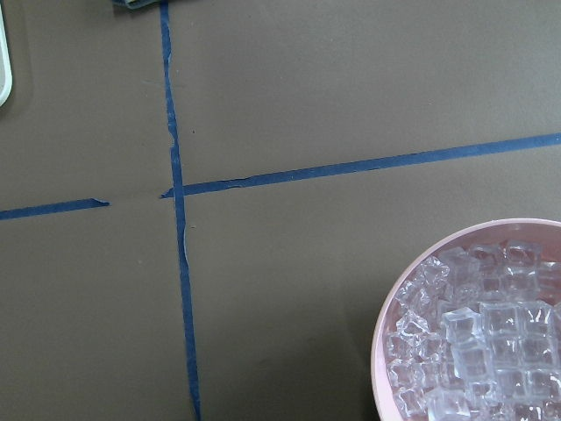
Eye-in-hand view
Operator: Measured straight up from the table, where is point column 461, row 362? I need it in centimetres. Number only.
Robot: 5.2
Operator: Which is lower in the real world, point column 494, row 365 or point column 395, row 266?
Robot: point column 395, row 266
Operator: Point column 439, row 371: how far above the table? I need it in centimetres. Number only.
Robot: 5.1
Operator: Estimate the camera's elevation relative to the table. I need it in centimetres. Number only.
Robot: 38.8
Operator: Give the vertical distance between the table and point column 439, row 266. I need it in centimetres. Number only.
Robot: 5.6
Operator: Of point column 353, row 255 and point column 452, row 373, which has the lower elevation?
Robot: point column 353, row 255
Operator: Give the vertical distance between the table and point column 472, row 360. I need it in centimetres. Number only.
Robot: 5.3
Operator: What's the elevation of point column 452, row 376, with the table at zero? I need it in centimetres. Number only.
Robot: 5.2
